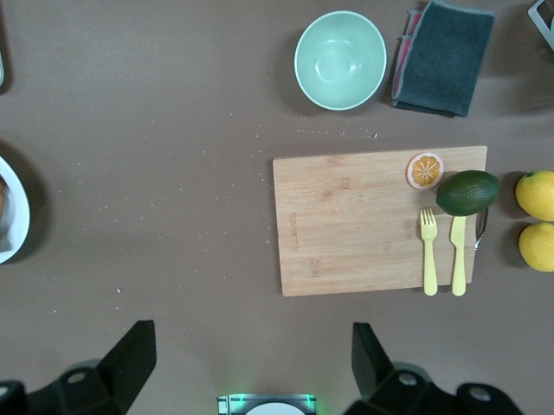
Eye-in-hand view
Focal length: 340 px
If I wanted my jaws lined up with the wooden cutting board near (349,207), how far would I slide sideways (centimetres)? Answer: Right 12.5 cm
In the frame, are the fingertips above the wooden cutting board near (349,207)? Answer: No
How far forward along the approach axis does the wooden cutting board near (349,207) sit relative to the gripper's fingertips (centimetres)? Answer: 37.1 cm
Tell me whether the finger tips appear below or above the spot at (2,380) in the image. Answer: Above
